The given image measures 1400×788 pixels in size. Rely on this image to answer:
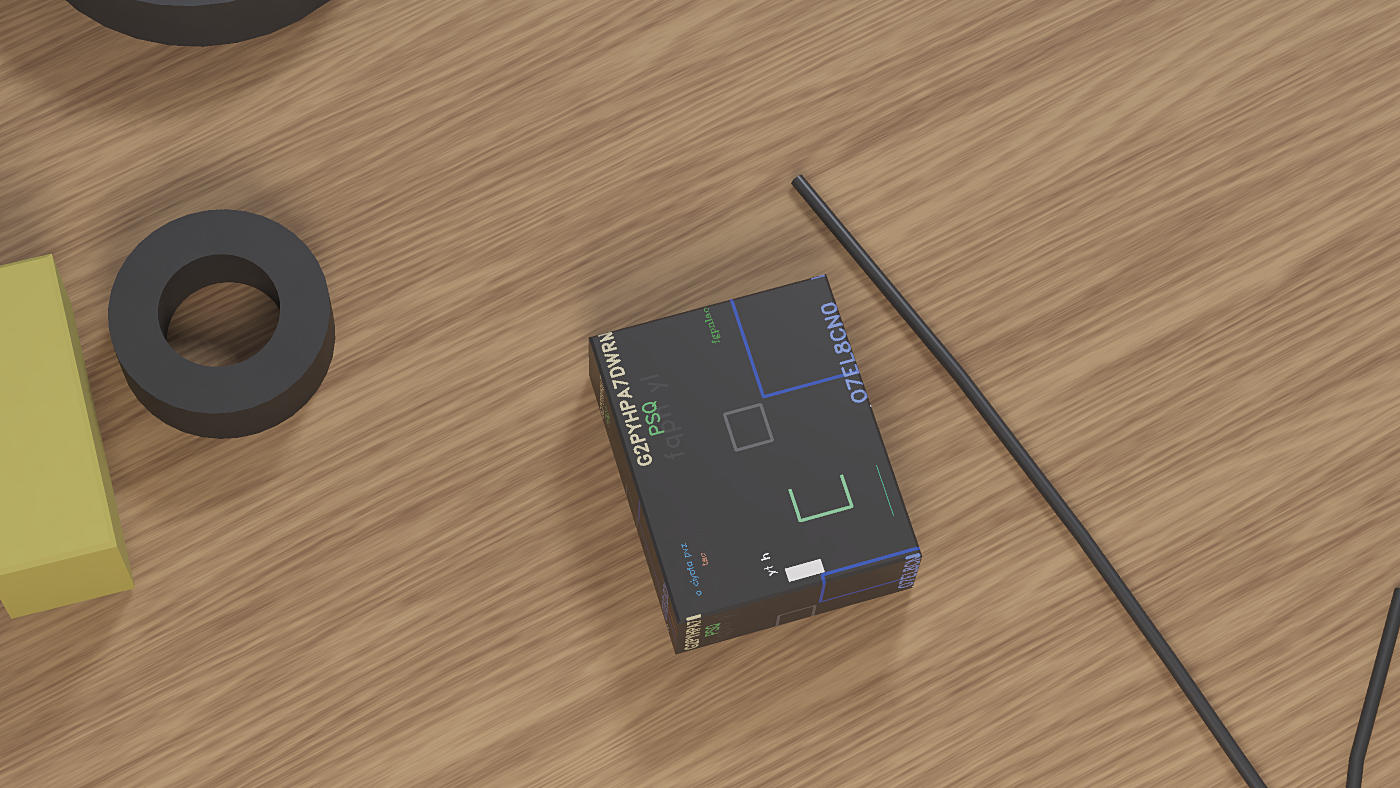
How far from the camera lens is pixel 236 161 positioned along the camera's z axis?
88.6 centimetres

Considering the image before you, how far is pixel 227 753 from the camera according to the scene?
0.826 metres

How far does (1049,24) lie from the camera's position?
909 mm

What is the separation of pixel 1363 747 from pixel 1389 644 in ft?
0.095

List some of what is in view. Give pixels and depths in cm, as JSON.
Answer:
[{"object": "box", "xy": [752, 463], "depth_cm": 82.9}]

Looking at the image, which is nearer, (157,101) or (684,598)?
(684,598)

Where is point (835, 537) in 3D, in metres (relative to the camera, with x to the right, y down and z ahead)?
(0.034, 0.036, 0.822)

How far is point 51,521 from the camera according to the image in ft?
2.652

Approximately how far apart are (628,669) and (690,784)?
0.034m

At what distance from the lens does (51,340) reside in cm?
82.6

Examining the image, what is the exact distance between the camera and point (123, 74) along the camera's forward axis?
89.4cm

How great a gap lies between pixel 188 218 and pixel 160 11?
2.44 inches

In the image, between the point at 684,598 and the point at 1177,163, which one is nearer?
the point at 684,598

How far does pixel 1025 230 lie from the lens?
886mm

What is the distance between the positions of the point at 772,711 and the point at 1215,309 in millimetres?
166

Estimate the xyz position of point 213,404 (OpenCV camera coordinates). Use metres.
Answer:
(-0.126, 0.003, 0.840)

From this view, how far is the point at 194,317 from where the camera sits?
34.21 inches
